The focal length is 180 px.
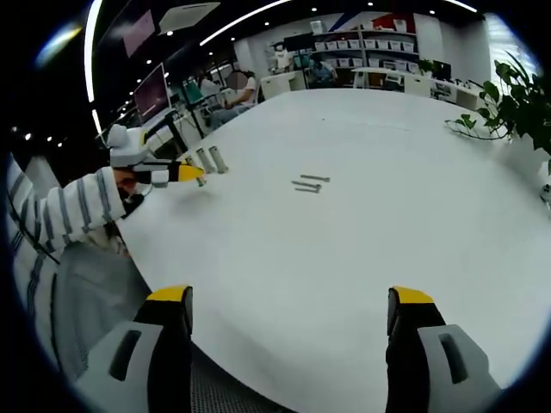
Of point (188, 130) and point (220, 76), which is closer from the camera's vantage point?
point (188, 130)

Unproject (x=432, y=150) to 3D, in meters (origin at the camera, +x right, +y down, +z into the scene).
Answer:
(0.331, -0.132, 0.291)

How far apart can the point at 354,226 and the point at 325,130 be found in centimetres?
31.9

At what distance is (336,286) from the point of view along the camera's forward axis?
6.82 inches

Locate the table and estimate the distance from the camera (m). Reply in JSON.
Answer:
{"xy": [362, 216], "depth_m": 0.227}

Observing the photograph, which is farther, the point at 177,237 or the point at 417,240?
the point at 177,237

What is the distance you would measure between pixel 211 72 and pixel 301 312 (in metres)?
6.179

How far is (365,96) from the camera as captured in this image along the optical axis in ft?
2.145

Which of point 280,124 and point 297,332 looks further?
point 280,124

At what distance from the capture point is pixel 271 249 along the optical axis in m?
0.225

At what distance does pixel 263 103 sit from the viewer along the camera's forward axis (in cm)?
87.9

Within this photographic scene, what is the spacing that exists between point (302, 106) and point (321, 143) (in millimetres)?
388

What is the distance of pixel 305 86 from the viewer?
3.370 meters

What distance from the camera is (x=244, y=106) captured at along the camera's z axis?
1.982 meters

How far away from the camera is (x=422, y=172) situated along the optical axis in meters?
0.254

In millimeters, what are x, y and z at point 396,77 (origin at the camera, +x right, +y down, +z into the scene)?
(2539, -2988, 2729)

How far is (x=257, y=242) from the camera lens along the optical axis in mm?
238

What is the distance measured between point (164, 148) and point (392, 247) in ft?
8.386
